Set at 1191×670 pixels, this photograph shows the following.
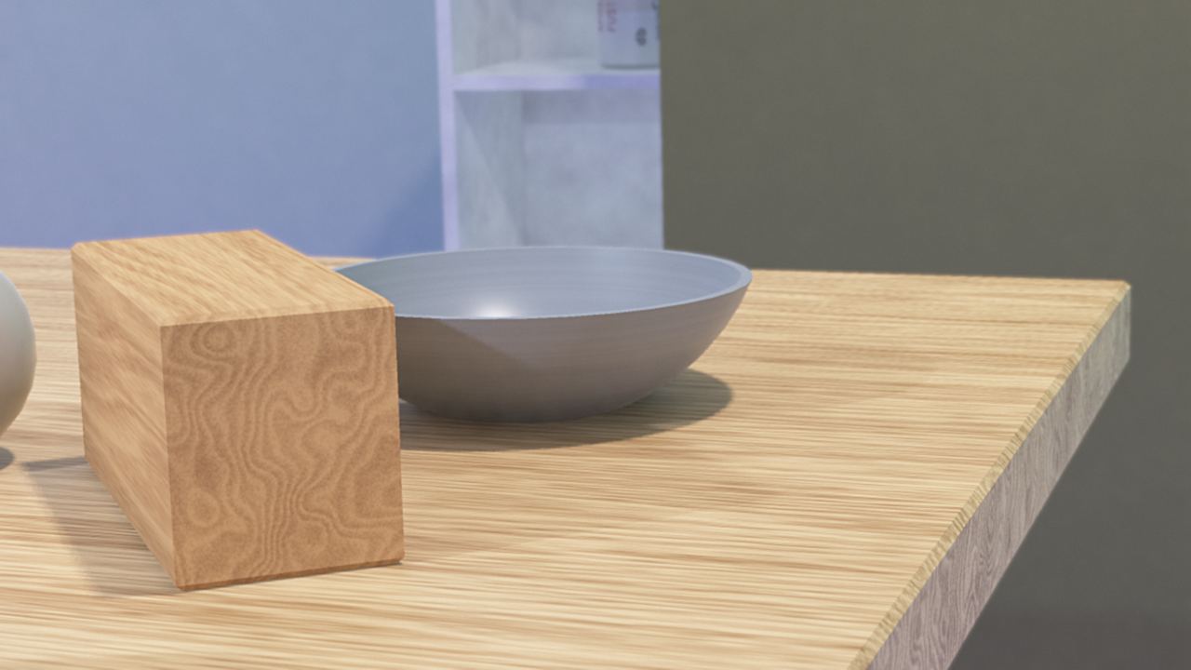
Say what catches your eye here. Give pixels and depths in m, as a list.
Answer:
- block [240,406]: 0.436 m

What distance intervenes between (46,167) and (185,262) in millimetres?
2505

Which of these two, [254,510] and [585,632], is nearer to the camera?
[585,632]

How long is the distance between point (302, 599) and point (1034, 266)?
3.923ft

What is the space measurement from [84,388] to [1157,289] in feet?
3.701

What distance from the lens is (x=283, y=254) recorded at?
1.666 feet

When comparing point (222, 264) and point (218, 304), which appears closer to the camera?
point (218, 304)

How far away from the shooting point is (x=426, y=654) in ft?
1.303

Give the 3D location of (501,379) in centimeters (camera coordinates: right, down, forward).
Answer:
(-2.4, 1.1, 55.5)

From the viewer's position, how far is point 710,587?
433mm

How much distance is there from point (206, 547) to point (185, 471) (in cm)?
1.6

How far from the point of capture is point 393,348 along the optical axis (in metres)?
0.445

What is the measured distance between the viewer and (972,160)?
156.6cm

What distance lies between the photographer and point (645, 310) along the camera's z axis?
0.549m

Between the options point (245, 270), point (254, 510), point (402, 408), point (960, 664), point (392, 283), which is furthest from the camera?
point (960, 664)

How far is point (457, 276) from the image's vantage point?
0.653 meters

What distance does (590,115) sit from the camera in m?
2.395

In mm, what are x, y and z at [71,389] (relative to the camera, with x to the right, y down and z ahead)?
(-151, 16, 637)
